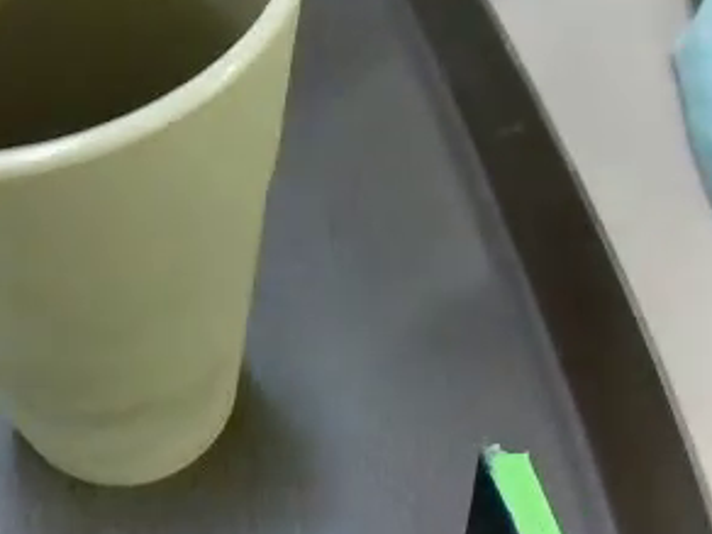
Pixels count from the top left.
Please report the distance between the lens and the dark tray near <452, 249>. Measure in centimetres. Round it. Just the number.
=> 28
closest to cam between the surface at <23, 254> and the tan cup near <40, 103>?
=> surface at <23, 254>
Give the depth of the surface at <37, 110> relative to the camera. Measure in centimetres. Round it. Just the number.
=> 19
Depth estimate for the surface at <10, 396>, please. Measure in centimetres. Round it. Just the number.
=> 17
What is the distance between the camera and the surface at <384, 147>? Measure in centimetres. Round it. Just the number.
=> 30
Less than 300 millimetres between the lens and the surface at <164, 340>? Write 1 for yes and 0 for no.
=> 1
